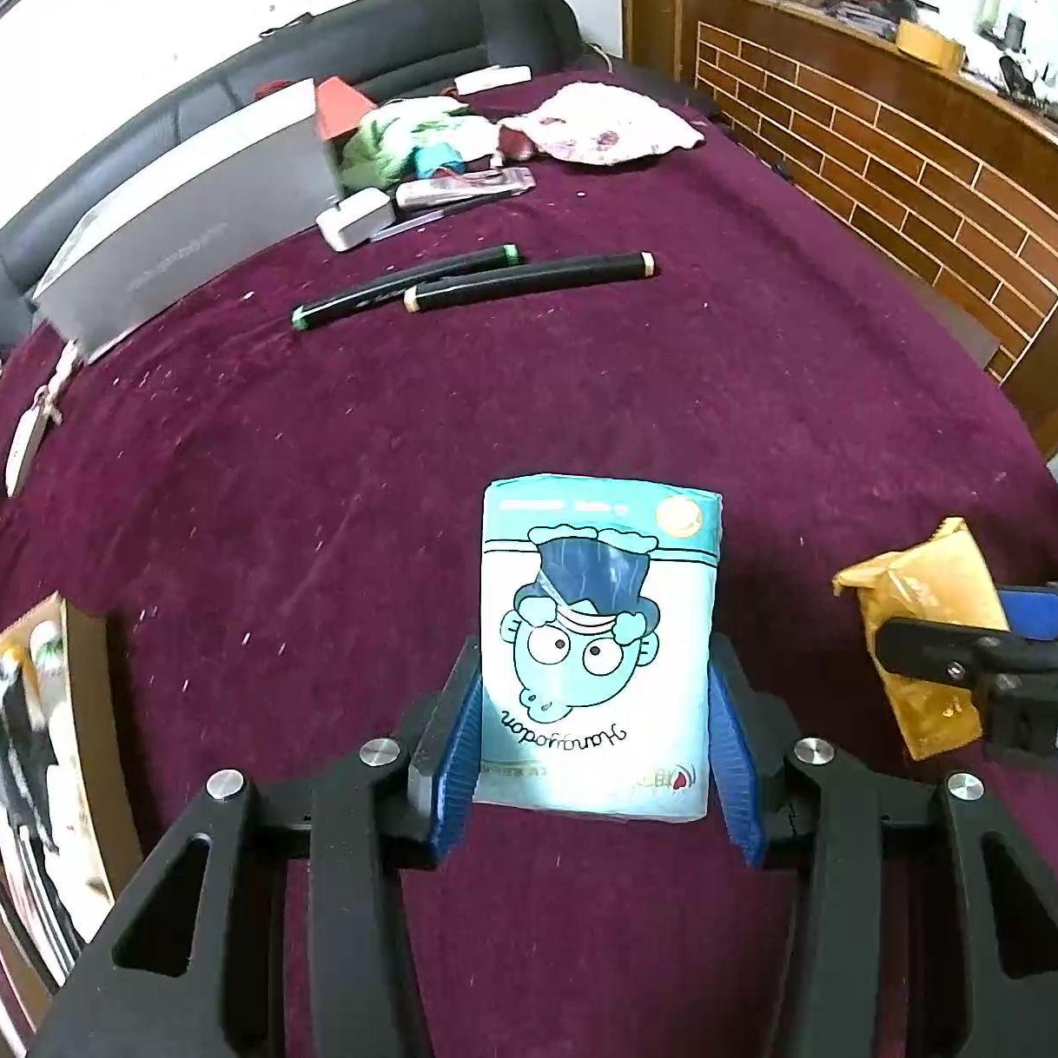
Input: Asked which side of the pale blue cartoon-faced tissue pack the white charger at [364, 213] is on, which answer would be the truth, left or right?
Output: left
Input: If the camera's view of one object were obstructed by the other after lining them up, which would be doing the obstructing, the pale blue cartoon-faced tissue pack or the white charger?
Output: the pale blue cartoon-faced tissue pack
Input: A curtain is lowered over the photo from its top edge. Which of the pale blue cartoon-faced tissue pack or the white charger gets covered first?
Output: the white charger
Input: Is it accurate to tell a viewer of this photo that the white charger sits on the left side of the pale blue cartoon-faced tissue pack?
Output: yes
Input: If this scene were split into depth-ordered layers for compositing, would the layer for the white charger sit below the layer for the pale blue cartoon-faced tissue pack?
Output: yes
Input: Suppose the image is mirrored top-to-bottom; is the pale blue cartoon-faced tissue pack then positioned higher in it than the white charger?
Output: yes
